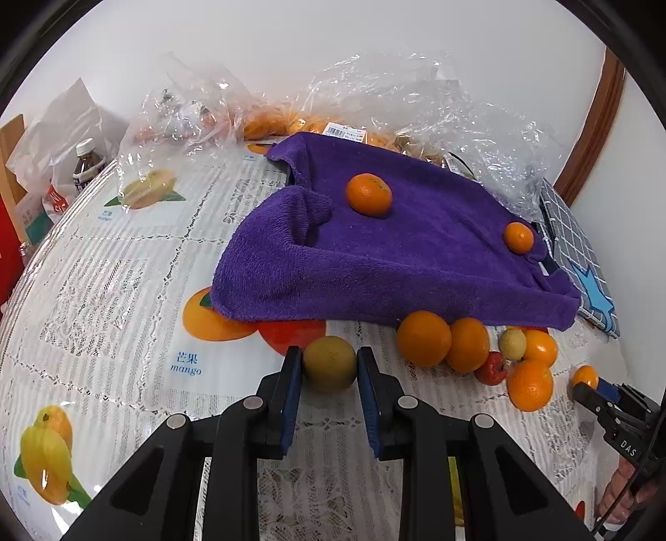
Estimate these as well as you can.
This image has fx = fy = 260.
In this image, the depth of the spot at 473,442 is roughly 55 mm.
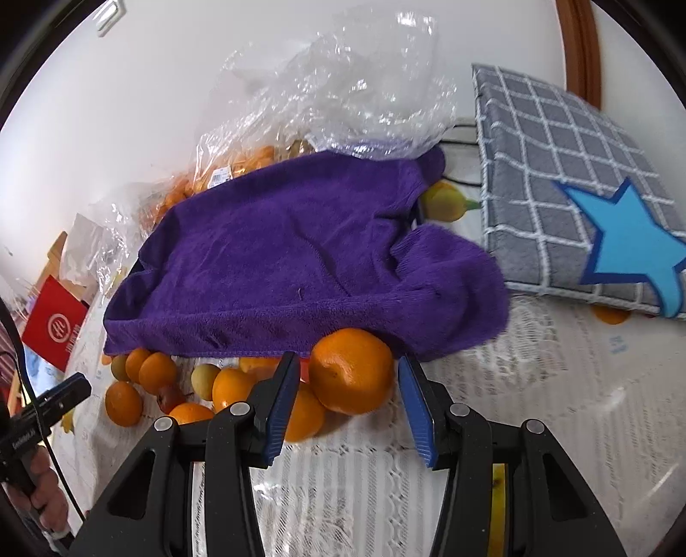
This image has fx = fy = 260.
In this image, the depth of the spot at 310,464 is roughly 118 mm.
